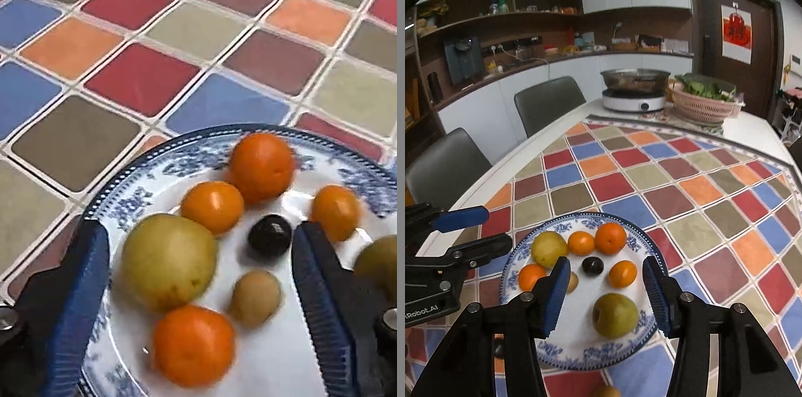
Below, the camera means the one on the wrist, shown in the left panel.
Checking: how far is the dark plum at (270, 234) from the plate at (131, 197), in inches? Use a full sentence. A string stretched from the dark plum at (270, 234) to the plate at (131, 197) would measure 3.3 inches.
So how far away from us is the point at (313, 201) in this picture, in inches? Tell me briefly. The point at (313, 201) is at a depth of 10.2 inches.
How far away does the plate at (131, 197) sit from the point where this was shot, in inches? Use a full sentence. Along the camera's viewing axis, the plate at (131, 197) is 10.6 inches out.
Between the cloth at (146, 24) and the small brown fruit at (255, 298), how far is it, in inches? Use a full sentence. Taking depth into account, the small brown fruit at (255, 298) and the cloth at (146, 24) are 10.4 inches apart.
Tell which is farther away: the point at (353, 289) or the small brown fruit at (255, 298). Use a full sentence. When the point at (353, 289) and the small brown fruit at (255, 298) are compared by camera distance, the farther is the small brown fruit at (255, 298).
